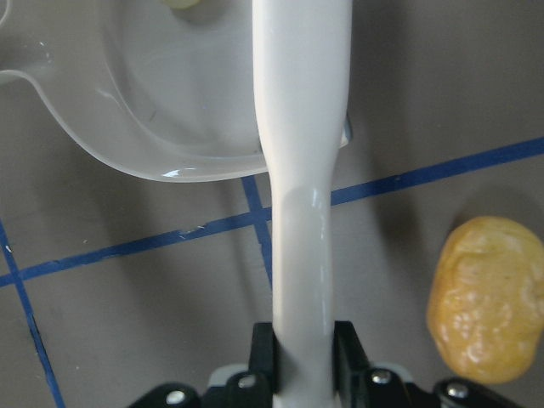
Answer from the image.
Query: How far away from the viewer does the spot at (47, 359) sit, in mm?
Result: 363 mm
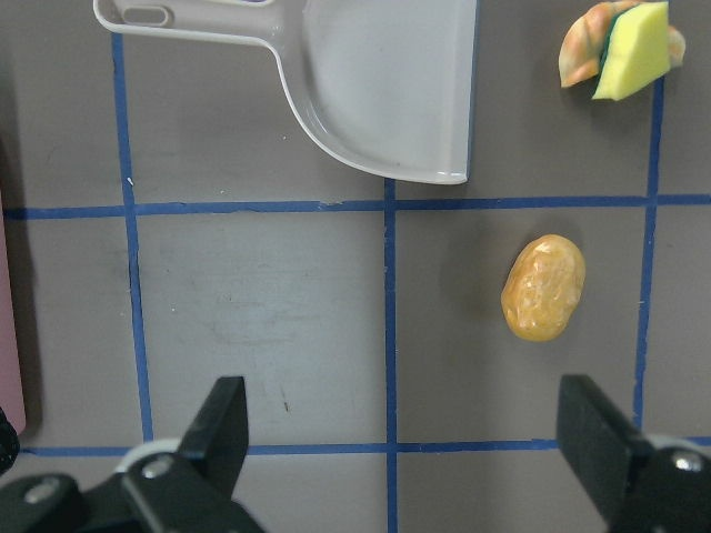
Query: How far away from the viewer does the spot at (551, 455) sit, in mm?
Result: 508 mm
